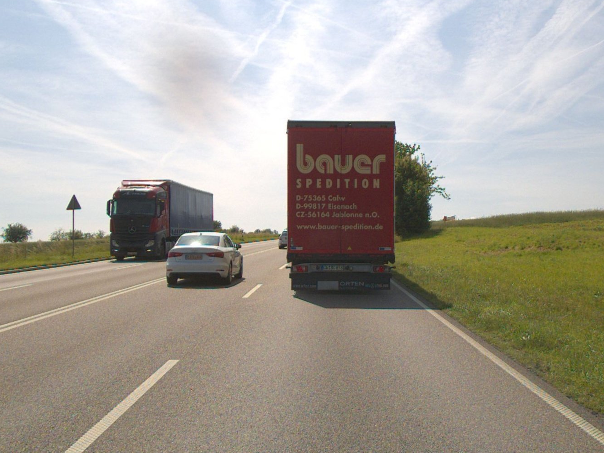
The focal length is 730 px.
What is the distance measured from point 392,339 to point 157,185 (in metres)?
31.7

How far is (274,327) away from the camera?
37.7ft

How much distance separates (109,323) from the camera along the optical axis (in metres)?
12.1

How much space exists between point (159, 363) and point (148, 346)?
1248mm

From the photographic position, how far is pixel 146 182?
4140cm

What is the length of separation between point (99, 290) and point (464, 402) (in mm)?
13903

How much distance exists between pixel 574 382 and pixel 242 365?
356cm

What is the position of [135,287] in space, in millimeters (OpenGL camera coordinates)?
(-4335, -1521, -19347)

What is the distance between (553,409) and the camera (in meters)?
6.31

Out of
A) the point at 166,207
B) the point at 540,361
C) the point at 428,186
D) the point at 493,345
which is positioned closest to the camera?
the point at 540,361

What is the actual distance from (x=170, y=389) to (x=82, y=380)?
1.08m

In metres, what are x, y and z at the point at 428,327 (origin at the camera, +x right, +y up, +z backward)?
(1.98, -1.50, -11.45)

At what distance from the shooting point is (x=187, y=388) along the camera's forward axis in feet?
23.2

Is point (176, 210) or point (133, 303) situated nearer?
point (133, 303)

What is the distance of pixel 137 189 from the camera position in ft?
129

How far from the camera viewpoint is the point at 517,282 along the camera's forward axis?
20006 mm

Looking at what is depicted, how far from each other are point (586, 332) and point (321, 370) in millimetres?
4360

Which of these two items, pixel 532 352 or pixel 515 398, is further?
pixel 532 352

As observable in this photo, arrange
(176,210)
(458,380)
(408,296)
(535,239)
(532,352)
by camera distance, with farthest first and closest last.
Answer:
(535,239) → (176,210) → (408,296) → (532,352) → (458,380)

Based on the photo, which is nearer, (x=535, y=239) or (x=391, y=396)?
(x=391, y=396)

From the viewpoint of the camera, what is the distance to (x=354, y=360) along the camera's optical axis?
8588 millimetres

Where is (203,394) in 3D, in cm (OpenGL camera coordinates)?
(-92, -150, -691)

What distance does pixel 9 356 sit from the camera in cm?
892
